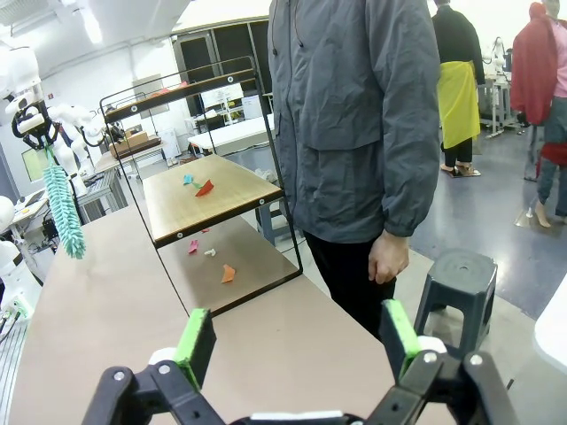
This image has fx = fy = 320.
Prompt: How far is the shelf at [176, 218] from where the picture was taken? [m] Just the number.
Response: 0.47

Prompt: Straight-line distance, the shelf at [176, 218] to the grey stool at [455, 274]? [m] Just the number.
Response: 1.01

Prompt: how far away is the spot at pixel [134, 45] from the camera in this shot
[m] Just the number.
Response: 4.89

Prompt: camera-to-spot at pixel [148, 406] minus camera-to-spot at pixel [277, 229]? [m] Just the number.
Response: -2.39

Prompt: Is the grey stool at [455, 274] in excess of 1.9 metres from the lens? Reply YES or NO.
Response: NO

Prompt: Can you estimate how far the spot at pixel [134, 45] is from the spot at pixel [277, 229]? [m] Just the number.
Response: 4.99

